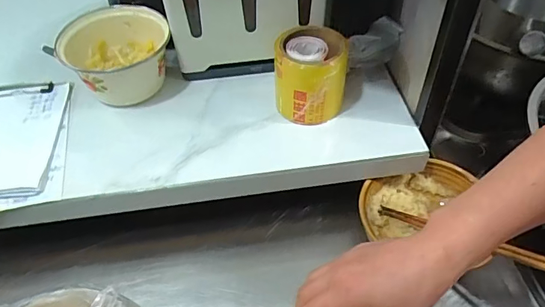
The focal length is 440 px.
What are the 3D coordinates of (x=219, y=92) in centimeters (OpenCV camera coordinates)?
(-8.3, -9.5, 68.6)

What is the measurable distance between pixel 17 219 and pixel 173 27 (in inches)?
13.02

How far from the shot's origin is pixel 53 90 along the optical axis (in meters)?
0.683

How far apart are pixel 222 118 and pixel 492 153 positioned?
1.576 feet

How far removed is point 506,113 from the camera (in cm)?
80.4

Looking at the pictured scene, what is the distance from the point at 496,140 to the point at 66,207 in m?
0.694

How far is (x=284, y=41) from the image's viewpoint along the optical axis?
0.601m

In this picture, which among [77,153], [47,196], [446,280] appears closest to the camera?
[446,280]

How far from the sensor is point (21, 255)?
2.081ft

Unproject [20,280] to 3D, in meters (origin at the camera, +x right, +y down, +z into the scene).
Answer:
(-0.352, 0.178, 0.616)

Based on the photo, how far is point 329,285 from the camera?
1.294 feet

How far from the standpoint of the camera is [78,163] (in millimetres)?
599

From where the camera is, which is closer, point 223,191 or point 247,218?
point 223,191

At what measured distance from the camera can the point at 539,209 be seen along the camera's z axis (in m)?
0.369

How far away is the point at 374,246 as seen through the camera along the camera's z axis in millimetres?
400

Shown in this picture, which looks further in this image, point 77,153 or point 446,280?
point 77,153

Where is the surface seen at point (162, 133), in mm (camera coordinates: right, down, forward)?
(-159, -28, 634)

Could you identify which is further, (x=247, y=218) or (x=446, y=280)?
(x=247, y=218)

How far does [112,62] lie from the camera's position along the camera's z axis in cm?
67.6

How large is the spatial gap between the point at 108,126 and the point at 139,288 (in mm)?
236

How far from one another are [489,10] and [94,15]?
2.169 feet

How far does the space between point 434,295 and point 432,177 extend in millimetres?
294

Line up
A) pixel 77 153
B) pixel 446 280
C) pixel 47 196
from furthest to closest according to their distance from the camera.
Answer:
1. pixel 77 153
2. pixel 47 196
3. pixel 446 280
